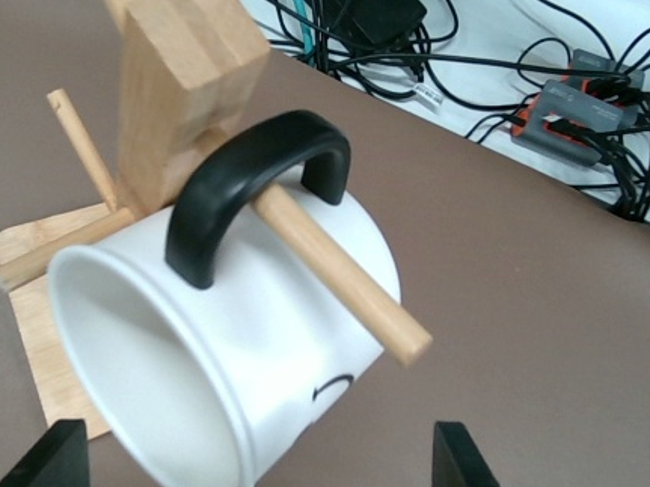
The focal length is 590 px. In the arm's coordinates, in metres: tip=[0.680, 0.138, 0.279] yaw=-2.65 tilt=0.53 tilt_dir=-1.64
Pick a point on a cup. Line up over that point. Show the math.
Cup: pixel (193, 400)
Going straight down, the gripper lands at: (260, 453)
Gap right in the picture ≈ -0.012 m
Gap up in the picture ≈ 0.018 m
Picture right, in the arm's axes = (cos(yaw), sin(yaw)) = (cos(-2.65), sin(-2.65)) = (-0.882, -0.472)
Picture up, in the arm's axes = (-sin(yaw), cos(yaw)) = (0.472, -0.882)
Move = gap right * picture right + gap up * picture up = -0.012 * (-0.882, -0.472) + 0.018 * (0.472, -0.882) = (0.019, -0.010) m
Target = tip + move = (0.680, 0.138) + (0.019, -0.010) = (0.699, 0.128) m
Length of the move = sqrt(0.019^2 + (-0.010)^2) = 0.021 m
Lined up already (within 0.02 m)? 0.021 >= 0.02, so no
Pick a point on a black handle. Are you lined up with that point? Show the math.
Black handle: pixel (267, 150)
Going straight down, the gripper lands at: (260, 453)
Gap right in the picture ≈ -0.008 m
Gap up in the picture ≈ 0.071 m
Picture right, in the arm's axes = (cos(yaw), sin(yaw)) = (cos(-2.65), sin(-2.65)) = (-0.882, -0.472)
Picture up, in the arm's axes = (-sin(yaw), cos(yaw)) = (0.472, -0.882)
Move = gap right * picture right + gap up * picture up = -0.008 * (-0.882, -0.472) + 0.071 * (0.472, -0.882) = (0.041, -0.059) m
Target = tip + move = (0.680, 0.138) + (0.041, -0.059) = (0.721, 0.079) m
Length of the move = sqrt(0.041^2 + (-0.059)^2) = 0.072 m
Lined up (within 0.02 m)? 0.072 >= 0.02, so no
